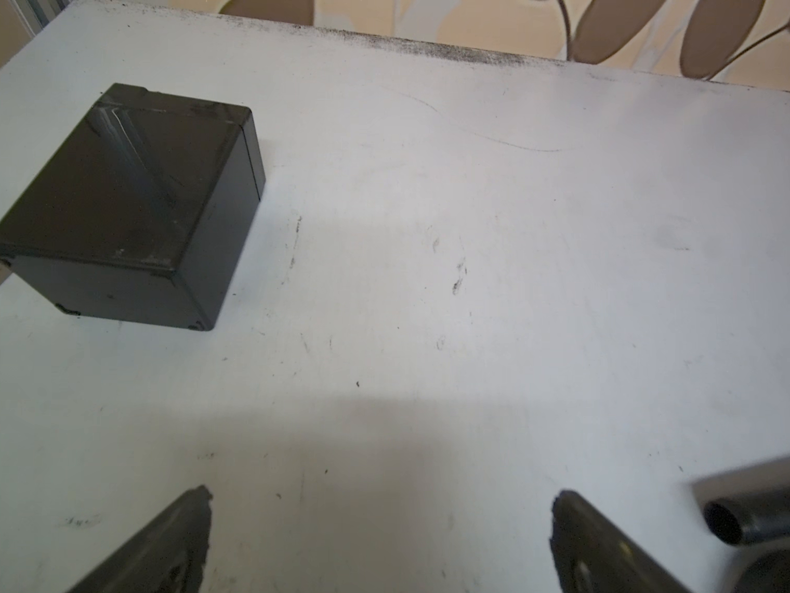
If the end effector travels 0.035 meters straight along where it's pointed, does it stop short of the black box @ (128, 206)?
A: Yes
B: No
Answer: A
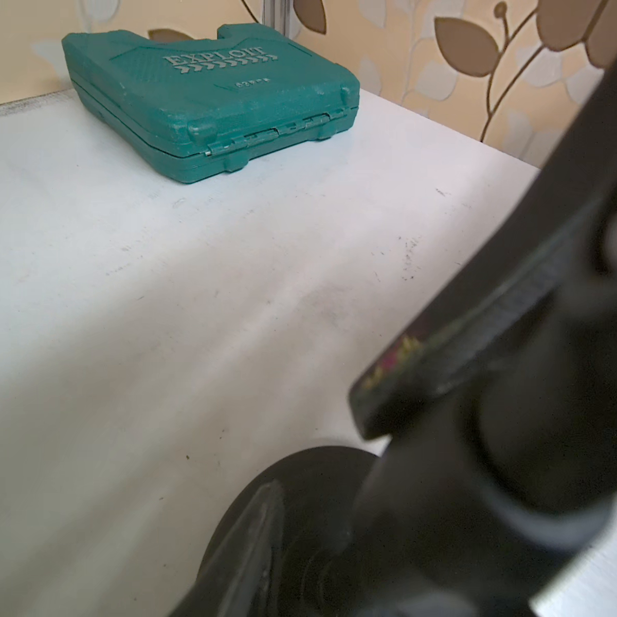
If the end effector travels 0.21 meters straight along where it's pointed, does it stop short of the green tool case @ (210, 96)?
A: No
B: Yes
Answer: B
